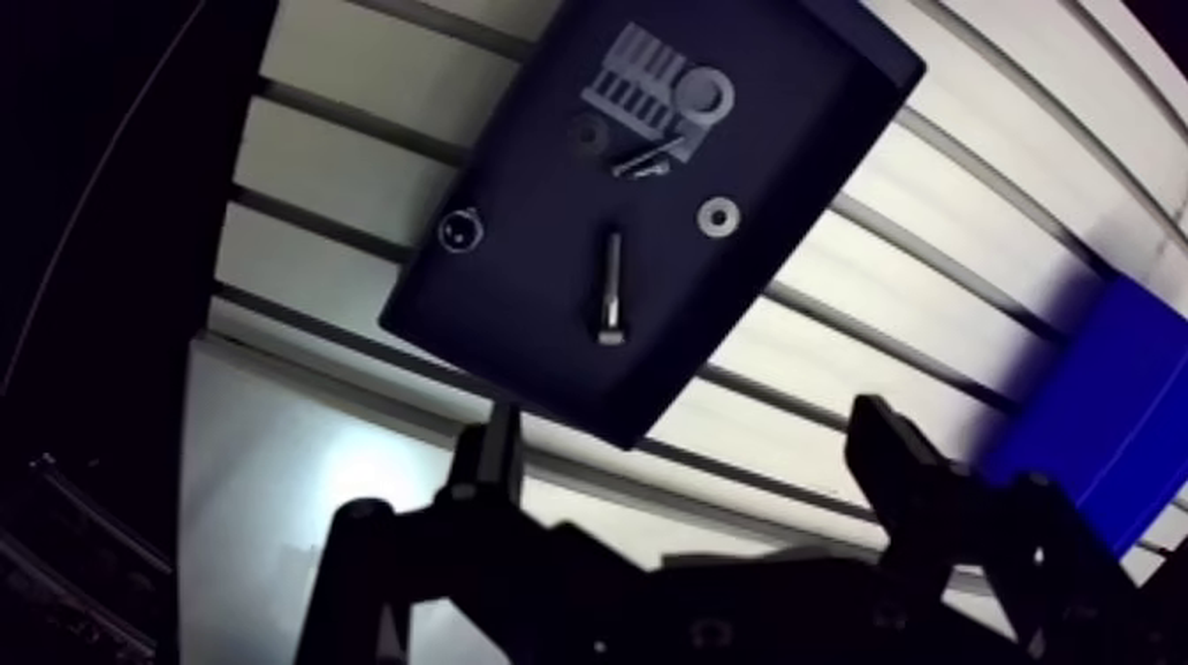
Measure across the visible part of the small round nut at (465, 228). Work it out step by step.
Physical span ≈ 1.9 cm
Edge pixels: (438, 243), (481, 221)
Span in pixels = √((481 − 438)² + (243 − 221)²) = 48 px
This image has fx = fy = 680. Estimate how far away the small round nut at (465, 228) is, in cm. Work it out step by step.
Depth = focal length × physical span / span in pixels = 680 × 1.9 / 48 = 26.9 cm
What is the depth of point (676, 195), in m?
0.27
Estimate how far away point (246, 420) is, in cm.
31.3
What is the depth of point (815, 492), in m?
0.37
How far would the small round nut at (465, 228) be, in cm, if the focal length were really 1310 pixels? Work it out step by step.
Depth = focal length × physical span / span in pixels = 1310 × 1.9 / 48 = 51.9 cm
